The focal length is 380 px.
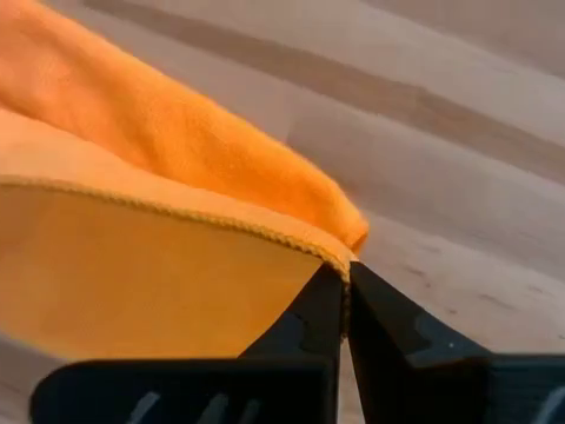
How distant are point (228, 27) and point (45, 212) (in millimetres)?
122

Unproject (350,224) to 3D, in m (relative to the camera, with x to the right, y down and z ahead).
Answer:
(0.032, 0.006, 0.179)

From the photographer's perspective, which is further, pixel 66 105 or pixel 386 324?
pixel 66 105

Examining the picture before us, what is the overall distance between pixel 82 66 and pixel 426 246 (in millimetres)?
186

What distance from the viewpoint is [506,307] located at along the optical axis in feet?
0.606

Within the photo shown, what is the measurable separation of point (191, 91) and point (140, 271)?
89 mm

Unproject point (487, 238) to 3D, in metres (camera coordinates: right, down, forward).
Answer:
(0.101, 0.013, 0.181)

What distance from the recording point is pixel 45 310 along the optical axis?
0.640ft

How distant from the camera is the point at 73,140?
0.608 feet

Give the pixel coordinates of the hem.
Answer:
[330,259]

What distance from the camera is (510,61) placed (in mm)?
168

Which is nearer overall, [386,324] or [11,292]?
[386,324]

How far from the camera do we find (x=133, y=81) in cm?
18.3

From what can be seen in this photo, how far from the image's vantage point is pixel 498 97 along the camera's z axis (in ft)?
0.561

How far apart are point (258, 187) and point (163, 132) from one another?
52 mm

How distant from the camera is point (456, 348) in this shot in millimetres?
58

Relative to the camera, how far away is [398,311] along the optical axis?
72 millimetres

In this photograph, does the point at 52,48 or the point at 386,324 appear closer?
the point at 386,324
